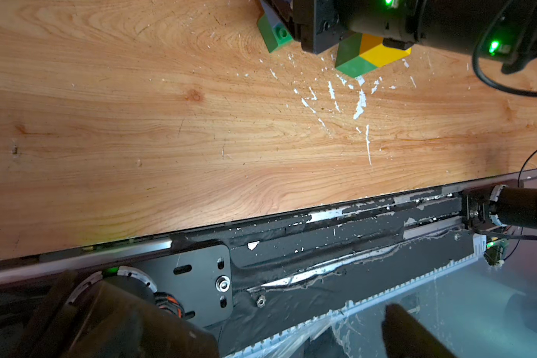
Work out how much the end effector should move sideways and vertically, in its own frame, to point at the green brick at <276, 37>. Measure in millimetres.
17mm right, then 82mm up.
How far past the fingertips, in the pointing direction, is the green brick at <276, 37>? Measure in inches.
~8.5in.
